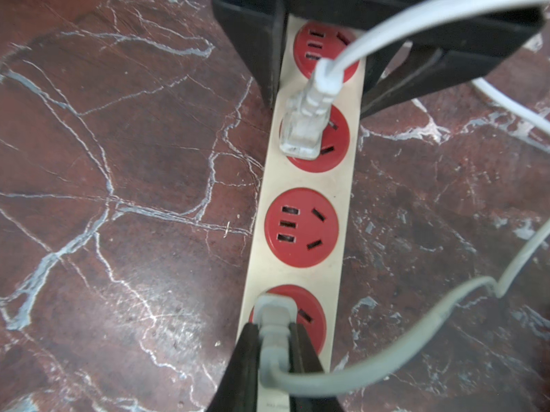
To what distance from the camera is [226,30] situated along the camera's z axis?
7.7 centimetres

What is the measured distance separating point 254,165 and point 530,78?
0.213m

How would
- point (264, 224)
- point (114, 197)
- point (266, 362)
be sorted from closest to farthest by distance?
point (266, 362) → point (264, 224) → point (114, 197)

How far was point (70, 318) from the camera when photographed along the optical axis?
12.8cm

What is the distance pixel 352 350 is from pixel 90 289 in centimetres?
15.6

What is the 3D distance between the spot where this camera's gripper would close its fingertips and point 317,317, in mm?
22

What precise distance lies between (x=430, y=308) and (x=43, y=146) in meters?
0.254

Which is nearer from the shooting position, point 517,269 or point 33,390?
point 33,390

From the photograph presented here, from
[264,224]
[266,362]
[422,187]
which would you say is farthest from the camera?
[422,187]

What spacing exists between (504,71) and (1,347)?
14.12 inches

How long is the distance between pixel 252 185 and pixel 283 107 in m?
0.047

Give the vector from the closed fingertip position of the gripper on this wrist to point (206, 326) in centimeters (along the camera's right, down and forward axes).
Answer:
(-4.0, 1.5, 3.9)

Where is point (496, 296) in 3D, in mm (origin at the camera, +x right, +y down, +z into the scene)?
(146, 56, 154)

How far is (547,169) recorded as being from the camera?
16.6cm

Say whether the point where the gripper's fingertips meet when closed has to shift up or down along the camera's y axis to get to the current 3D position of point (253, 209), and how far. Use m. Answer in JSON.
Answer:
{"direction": "up", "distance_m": 0.048}

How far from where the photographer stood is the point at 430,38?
66mm

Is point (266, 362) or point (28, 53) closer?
point (266, 362)

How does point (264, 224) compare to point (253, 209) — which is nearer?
point (264, 224)

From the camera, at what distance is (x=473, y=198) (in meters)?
0.159

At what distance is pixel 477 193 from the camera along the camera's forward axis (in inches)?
6.29

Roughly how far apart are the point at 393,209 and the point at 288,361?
117 millimetres

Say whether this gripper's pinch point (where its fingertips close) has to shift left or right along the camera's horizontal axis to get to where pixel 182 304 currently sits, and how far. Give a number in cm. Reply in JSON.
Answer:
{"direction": "left", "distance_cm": 5.4}

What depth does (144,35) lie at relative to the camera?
0.482 feet

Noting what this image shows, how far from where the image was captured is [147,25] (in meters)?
0.148

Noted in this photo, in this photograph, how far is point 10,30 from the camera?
0.140 meters

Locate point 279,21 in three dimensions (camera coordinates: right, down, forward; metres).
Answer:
(0.001, -0.054, 0.072)

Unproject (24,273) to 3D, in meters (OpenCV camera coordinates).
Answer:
(-0.140, 0.035, 0.128)
